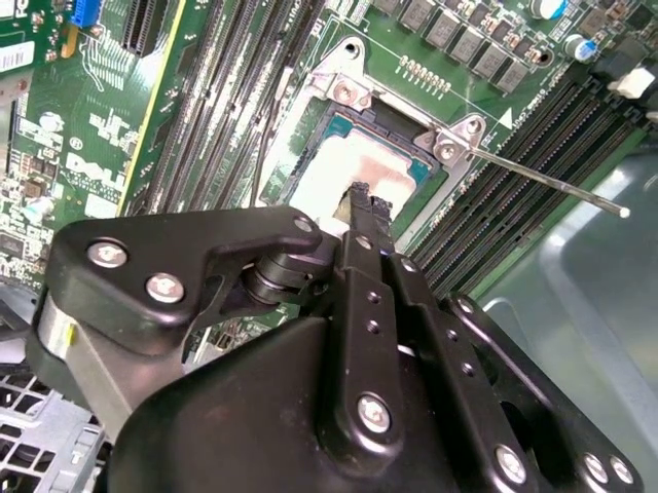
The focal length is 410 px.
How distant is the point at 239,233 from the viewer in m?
0.096

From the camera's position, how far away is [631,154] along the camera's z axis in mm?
166

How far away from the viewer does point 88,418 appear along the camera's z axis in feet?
0.813

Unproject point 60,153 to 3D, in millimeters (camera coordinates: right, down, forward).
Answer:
(-114, -39, 173)

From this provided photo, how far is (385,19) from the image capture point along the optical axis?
14.0cm

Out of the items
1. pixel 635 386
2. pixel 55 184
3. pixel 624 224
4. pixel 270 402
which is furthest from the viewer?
pixel 55 184

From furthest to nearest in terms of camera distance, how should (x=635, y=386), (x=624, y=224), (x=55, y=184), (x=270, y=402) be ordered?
1. (x=55, y=184)
2. (x=624, y=224)
3. (x=635, y=386)
4. (x=270, y=402)

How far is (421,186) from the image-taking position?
0.560 feet

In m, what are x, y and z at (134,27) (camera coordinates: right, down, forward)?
(-0.065, -0.073, 0.135)

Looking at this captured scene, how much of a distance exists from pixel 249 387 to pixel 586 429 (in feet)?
0.247

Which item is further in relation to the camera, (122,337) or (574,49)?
(574,49)

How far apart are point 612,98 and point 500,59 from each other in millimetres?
41

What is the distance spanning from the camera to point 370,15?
0.139m

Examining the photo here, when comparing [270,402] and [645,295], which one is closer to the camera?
[270,402]

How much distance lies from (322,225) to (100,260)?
80 millimetres

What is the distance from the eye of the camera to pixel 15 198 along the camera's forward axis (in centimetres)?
18.7

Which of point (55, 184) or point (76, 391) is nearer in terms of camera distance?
point (76, 391)

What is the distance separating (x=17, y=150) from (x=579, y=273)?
0.243 meters

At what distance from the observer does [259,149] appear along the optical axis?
0.547ft

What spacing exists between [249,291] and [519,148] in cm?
12.1

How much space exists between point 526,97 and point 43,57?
168 millimetres

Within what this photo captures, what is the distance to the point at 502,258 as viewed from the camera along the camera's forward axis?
19.4cm

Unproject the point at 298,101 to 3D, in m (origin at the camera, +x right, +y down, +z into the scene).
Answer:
(-0.011, -0.055, 0.155)
